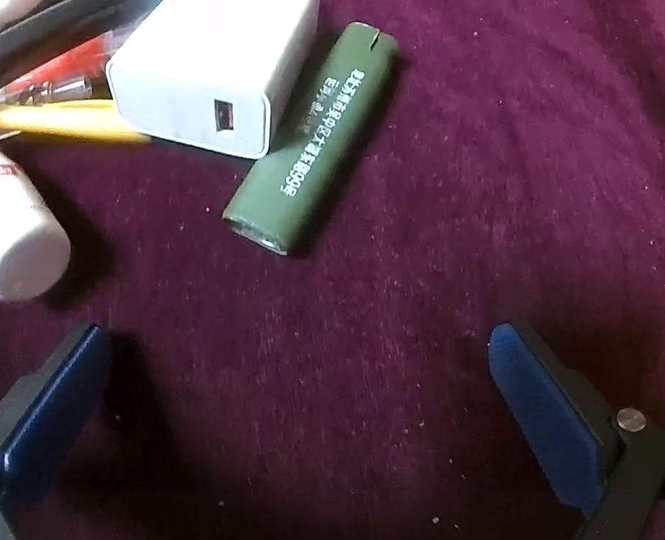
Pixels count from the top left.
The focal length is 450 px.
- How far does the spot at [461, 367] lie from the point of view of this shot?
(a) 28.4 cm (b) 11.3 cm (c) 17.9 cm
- (b) 11.3 cm
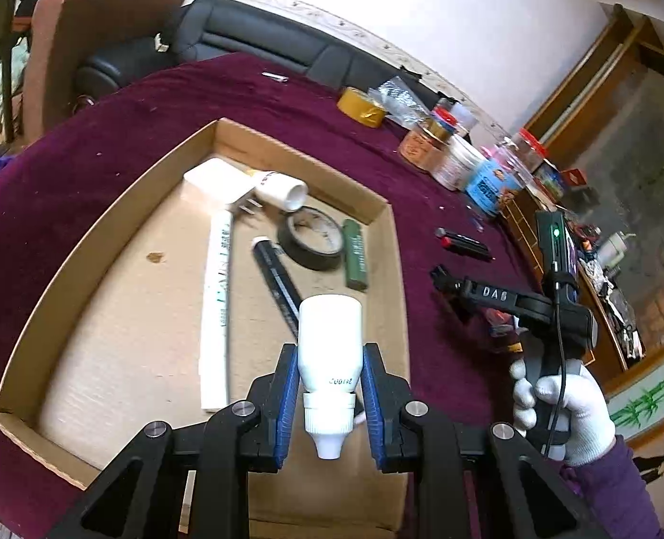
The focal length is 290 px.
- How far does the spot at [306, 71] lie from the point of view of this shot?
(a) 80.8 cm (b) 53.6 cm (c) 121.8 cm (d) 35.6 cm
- (c) 121.8 cm
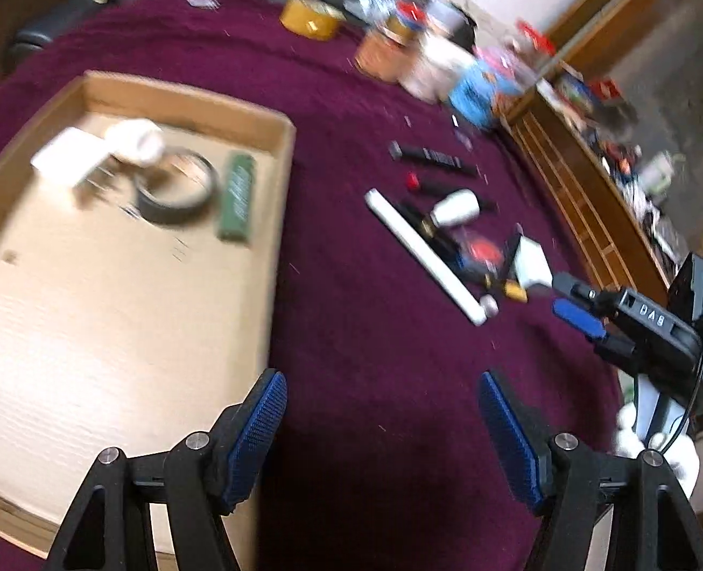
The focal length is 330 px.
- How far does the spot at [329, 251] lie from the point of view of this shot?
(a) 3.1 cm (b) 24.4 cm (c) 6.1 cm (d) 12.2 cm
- (b) 24.4 cm
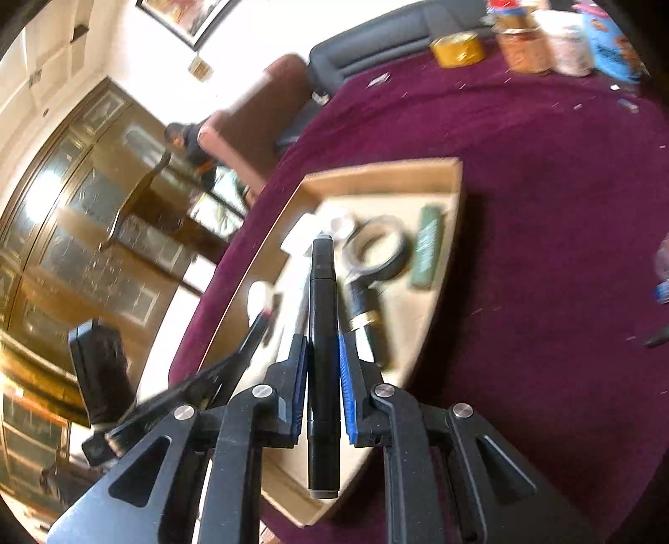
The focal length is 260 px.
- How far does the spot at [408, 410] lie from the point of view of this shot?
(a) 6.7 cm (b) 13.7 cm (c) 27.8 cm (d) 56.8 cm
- (a) 6.7 cm
